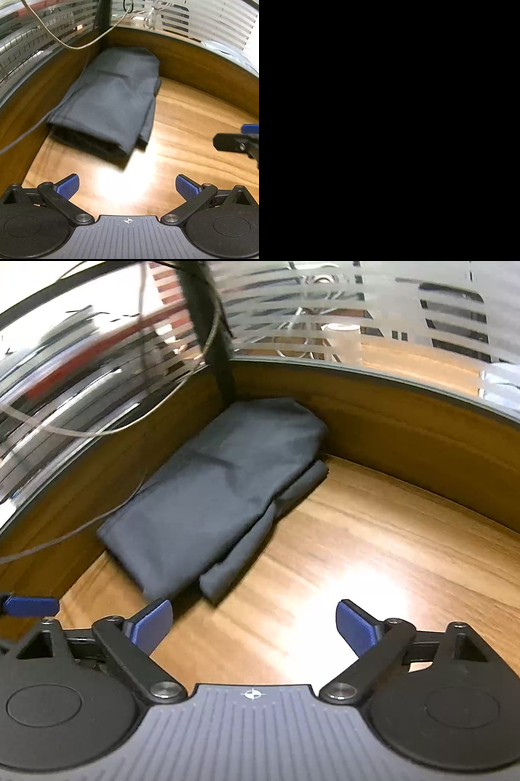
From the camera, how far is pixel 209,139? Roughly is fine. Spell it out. Three hundred fifty-one millimetres
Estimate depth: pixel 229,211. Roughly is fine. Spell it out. Fifty-four millimetres
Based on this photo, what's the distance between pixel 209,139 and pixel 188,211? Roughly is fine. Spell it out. Three hundred forty-one millimetres
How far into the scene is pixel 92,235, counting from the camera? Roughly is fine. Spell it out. Forty-six millimetres
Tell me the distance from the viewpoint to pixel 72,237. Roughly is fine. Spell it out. Forty-four millimetres
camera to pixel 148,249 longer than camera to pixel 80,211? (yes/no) No
